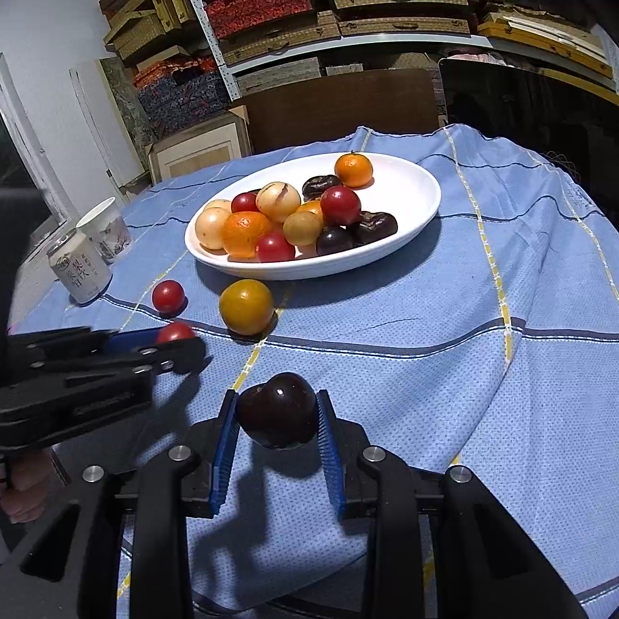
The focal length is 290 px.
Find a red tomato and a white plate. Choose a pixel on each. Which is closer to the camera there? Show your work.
Red tomato: pixel (272, 248), depth ≈ 21.4 cm
White plate: pixel (404, 190), depth ≈ 26.6 cm
Comparison: 21.4 < 26.6
Closer: red tomato
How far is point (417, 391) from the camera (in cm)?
13.9
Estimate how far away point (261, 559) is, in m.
0.104
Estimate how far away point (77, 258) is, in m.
0.292
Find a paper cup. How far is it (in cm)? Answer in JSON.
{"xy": [103, 224], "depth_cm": 34.5}
